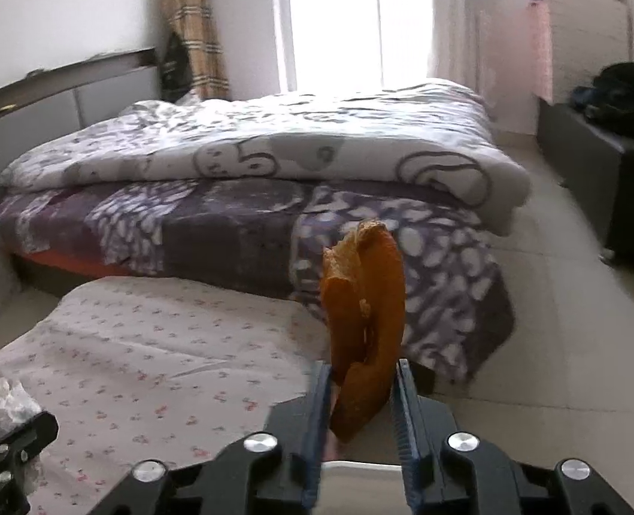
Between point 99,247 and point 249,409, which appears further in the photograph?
point 99,247

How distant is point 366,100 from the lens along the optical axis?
4.276ft

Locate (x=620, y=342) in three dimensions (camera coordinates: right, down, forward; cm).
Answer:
(71.2, 19.2, 63.7)

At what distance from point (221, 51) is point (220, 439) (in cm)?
294.0

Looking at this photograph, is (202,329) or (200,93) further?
(200,93)

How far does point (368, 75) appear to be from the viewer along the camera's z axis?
2351 mm

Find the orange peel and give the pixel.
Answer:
(365, 318)

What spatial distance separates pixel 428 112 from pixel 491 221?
61.9 centimetres

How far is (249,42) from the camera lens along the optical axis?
8.055ft

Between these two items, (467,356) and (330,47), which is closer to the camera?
(467,356)

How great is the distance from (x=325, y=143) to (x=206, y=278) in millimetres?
303

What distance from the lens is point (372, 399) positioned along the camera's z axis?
105 mm

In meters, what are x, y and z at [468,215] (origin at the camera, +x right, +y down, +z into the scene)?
(0.225, -0.065, 0.519)

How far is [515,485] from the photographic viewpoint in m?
0.057

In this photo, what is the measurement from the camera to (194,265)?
0.610m

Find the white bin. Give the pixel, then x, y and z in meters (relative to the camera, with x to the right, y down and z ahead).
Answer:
[369, 475], at (0.042, 0.193, 0.284)

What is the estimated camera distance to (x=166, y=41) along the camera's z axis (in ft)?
7.281

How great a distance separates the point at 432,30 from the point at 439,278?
211.5 centimetres

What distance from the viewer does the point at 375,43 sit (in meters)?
2.218
